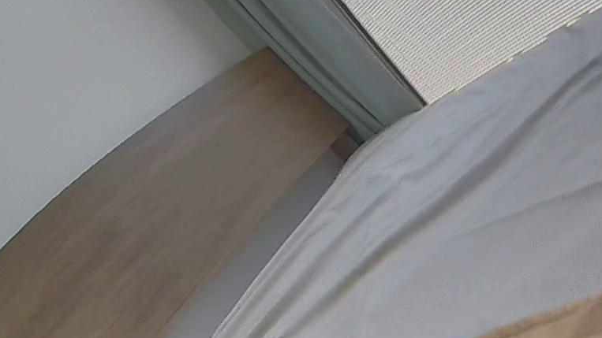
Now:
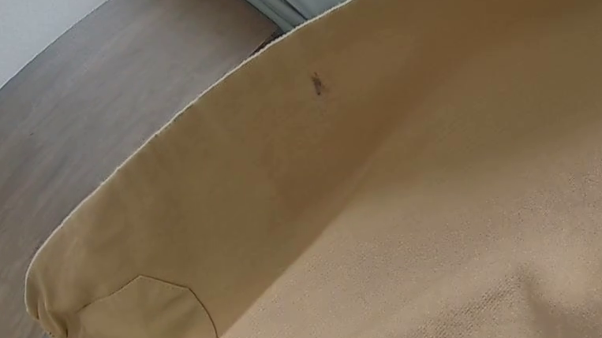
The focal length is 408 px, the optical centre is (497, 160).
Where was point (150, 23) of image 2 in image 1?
[232, 116]
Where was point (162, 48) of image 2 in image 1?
[242, 142]
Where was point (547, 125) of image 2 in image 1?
out of view
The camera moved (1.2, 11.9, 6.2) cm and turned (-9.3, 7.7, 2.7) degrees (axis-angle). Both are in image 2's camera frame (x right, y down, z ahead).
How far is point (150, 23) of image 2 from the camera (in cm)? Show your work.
Match in image 1: (232, 116)
Lens distortion: too large to triangulate
Estimated depth ≈ 84.3 cm
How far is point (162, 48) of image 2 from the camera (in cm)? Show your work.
Match in image 1: (242, 142)
Lens distortion: too large to triangulate
Estimated depth ≈ 85.7 cm
